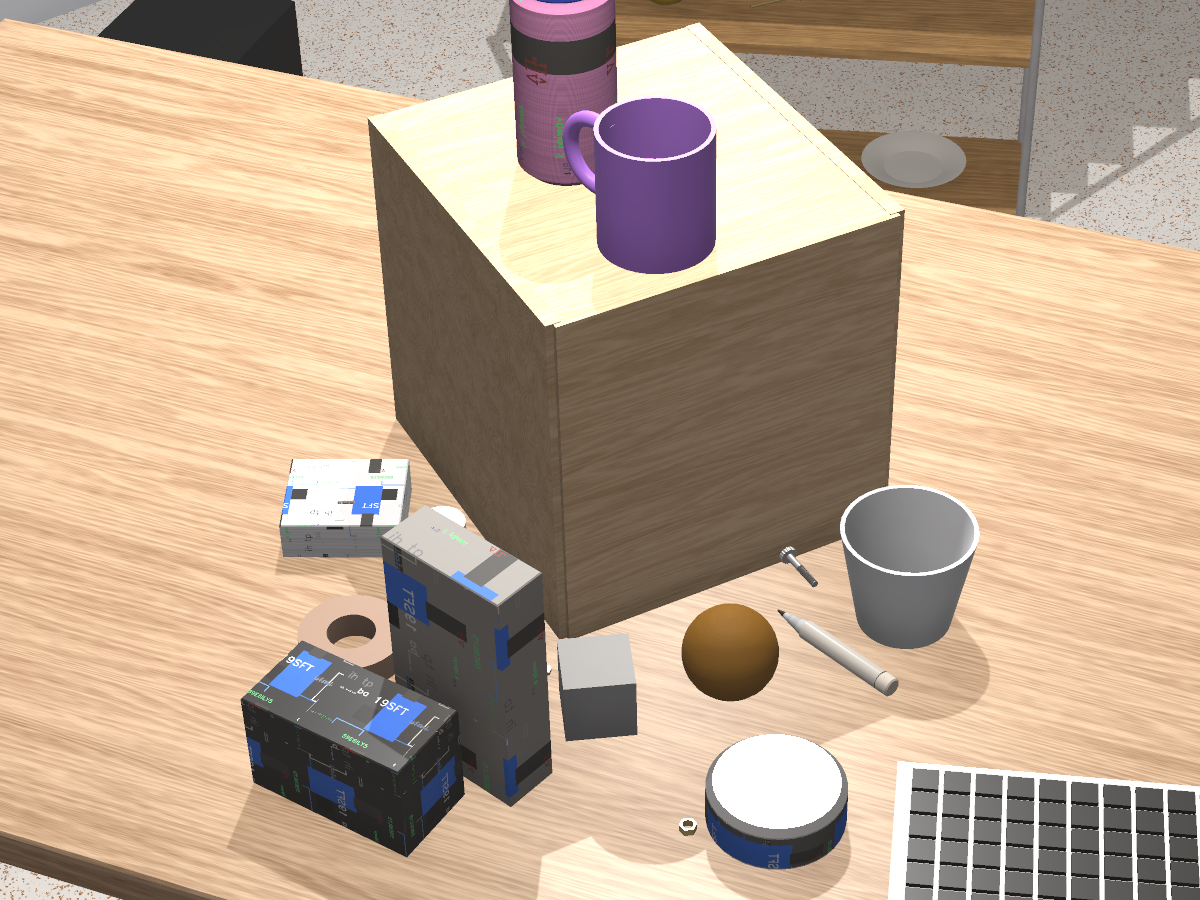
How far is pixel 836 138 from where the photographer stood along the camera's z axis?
12.541 ft

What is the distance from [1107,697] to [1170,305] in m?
0.430

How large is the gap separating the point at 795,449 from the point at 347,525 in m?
0.306

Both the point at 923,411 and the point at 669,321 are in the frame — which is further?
the point at 923,411

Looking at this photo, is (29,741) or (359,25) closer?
(29,741)

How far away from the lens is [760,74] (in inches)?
157.29

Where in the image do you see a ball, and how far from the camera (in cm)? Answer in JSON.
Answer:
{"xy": [730, 652], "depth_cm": 160.9}

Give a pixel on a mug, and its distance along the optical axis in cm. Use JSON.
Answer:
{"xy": [645, 193], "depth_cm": 153.9}

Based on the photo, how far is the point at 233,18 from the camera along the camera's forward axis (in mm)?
3500

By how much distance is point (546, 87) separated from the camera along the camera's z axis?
160.1 cm

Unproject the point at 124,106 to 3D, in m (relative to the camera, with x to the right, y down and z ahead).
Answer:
(-0.406, -0.293, 2.221)

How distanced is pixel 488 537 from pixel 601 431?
0.196 m

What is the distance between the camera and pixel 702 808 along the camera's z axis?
1.580m

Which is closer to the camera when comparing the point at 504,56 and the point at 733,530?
the point at 733,530

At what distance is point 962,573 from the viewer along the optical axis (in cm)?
164.6

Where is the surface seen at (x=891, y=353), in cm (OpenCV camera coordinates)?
(18.9, -6.2, 168.5)

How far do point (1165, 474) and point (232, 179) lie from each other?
0.800 meters

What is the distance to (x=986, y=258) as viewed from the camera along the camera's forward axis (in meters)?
2.017

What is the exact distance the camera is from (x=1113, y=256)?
6.612 feet
